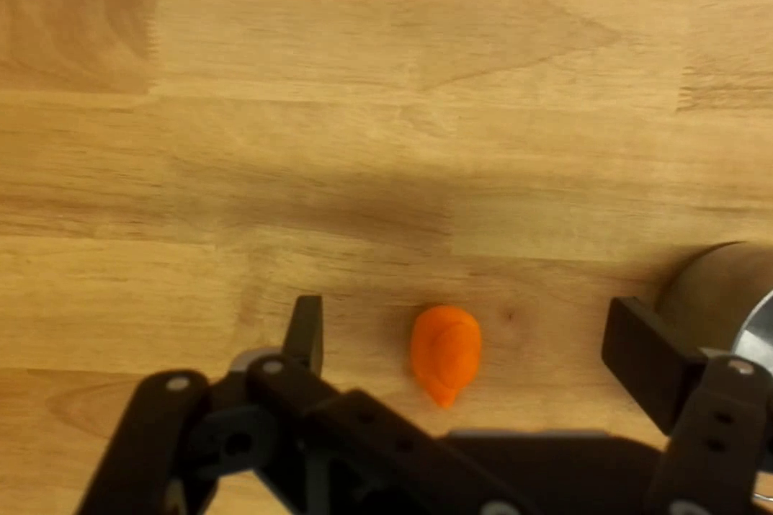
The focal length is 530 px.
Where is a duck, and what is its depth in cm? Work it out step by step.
Position in the image: (447, 352)
Opposite edges: (439, 406), (449, 305)
Span in the image = √((449 - 439)² + (406 - 305)²) = 101 px
True span ≈ 5.3 cm
Distance from the camera = focal length × true span / span in the image = 530 × 5.3 / 101 = 27.8 cm
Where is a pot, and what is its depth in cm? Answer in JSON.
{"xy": [715, 292], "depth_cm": 24.4}
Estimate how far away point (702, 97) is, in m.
0.266
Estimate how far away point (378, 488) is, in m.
0.079
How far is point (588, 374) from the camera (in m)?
0.293
